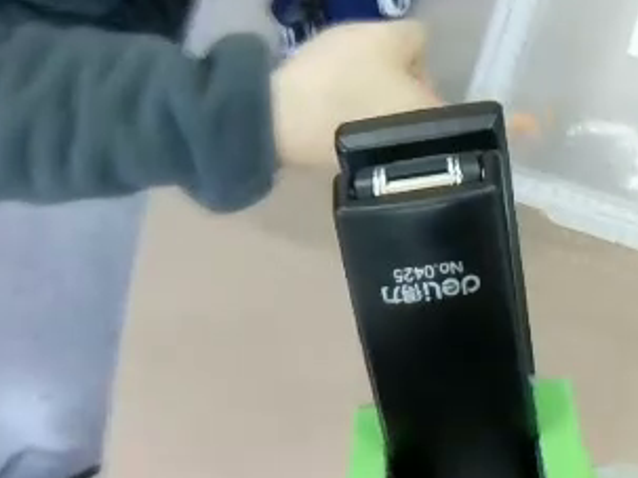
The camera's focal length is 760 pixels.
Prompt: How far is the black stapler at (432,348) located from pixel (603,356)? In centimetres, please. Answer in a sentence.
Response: It comes to 47.3 centimeters.

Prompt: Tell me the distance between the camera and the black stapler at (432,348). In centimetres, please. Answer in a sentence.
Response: It's 12.1 centimeters away.

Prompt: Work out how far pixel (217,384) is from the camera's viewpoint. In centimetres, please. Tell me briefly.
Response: Around 64.7 centimeters.

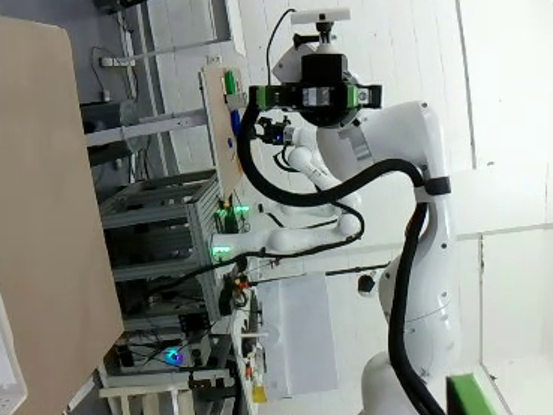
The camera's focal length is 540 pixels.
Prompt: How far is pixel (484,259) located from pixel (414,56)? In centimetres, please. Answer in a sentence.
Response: It comes to 181.6 centimeters.

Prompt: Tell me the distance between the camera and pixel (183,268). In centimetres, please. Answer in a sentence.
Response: It's 269.3 centimeters away.

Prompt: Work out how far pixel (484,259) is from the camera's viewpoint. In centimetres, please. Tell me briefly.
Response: Around 443.3 centimeters.

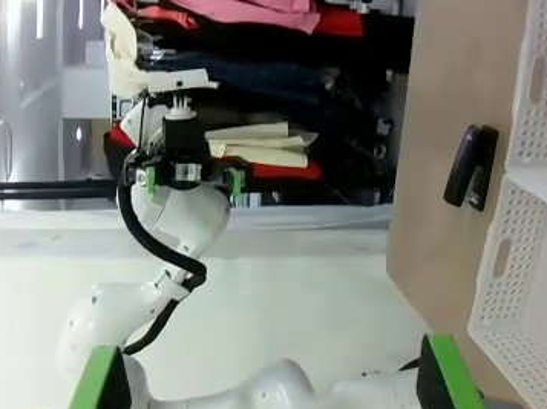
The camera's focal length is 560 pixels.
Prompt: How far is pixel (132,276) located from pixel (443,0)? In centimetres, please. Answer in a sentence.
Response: It comes to 154.3 centimeters.

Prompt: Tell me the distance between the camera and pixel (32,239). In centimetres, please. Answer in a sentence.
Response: It's 208.1 centimeters away.

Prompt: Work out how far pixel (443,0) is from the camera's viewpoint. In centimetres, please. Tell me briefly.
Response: Around 83.7 centimeters.

